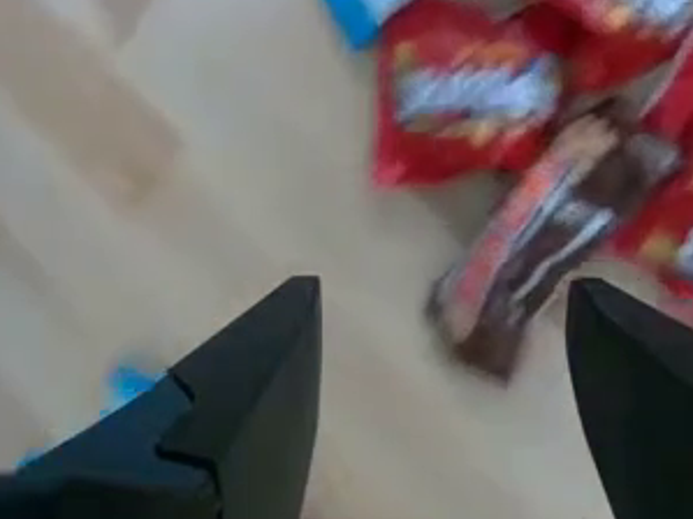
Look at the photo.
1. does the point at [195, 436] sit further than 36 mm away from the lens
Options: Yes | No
Yes
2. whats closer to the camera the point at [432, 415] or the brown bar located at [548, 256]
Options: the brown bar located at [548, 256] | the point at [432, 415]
the brown bar located at [548, 256]
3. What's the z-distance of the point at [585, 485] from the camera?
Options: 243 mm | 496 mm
243 mm
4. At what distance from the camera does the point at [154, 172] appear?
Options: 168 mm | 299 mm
299 mm
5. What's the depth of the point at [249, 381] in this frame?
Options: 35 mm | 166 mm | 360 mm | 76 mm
76 mm
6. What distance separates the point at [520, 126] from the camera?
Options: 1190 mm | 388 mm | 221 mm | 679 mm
221 mm
